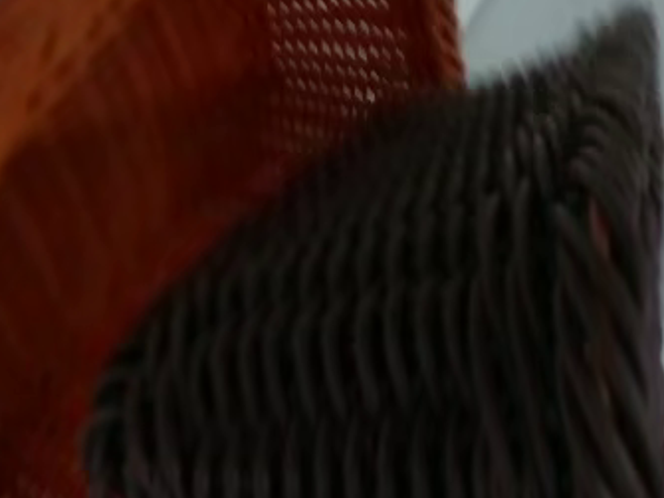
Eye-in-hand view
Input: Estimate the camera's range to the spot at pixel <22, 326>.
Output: Estimated at 415 mm.
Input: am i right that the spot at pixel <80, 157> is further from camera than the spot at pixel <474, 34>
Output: No.
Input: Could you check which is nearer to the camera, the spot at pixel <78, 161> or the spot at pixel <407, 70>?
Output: The spot at pixel <78, 161> is nearer the lens.
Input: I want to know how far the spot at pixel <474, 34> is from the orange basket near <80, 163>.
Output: Approximately 428 mm.
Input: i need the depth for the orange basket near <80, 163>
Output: I'd say 419 mm.
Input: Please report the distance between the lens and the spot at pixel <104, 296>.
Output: The camera is 452 mm from the spot at pixel <104, 296>.
